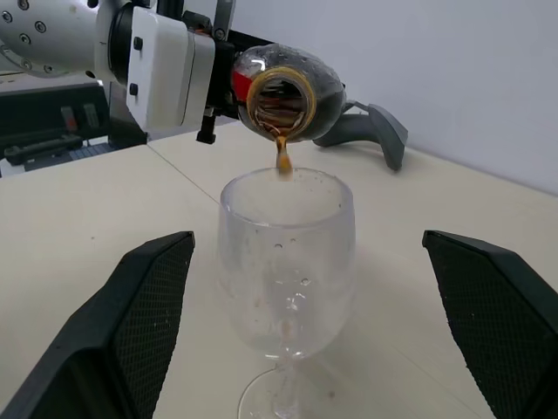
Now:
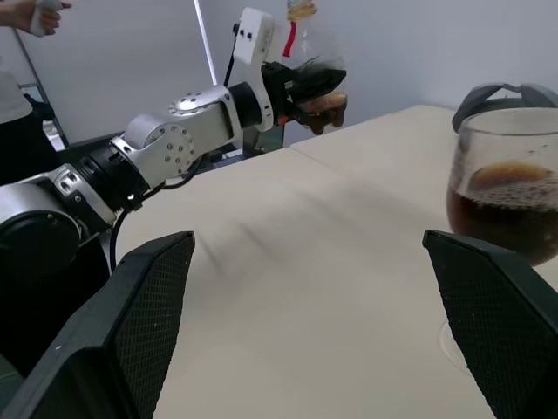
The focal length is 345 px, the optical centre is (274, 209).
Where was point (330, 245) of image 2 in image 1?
hidden
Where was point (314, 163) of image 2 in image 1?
[170, 171]
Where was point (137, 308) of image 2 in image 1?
on the gripper
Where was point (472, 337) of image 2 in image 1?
on the gripper
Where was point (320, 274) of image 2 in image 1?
hidden
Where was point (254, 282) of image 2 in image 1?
[48, 339]
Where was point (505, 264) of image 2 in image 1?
on the gripper
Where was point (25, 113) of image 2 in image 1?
out of view
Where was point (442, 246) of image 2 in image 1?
on the gripper
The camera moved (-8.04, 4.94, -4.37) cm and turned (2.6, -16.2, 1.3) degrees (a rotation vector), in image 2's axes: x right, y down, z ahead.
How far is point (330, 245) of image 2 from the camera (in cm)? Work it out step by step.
Match in image 1: hidden, so can't triangulate
Depth by eye ≈ 40.5 cm
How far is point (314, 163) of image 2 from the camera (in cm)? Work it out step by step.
Match in image 1: (170, 171)
Lens distortion: small
Corrected for the turn = (170, 171) rotated by (-2.6, 16.2, -1.3) degrees = (270, 189)
Parallax in x = 270 − 314 = -44 px
Pixels from centre = 270 − 274 = -4 px
Depth = (focal length × move right − pixels from centre × move ahead) ÷ parallax = (345 × (-8.04) − (-4) × (-4.37)) ÷ (-44) = (-2773.8 − 17.48) ÷ (-44) = -2791.28 ÷ (-44) = 63.4 cm
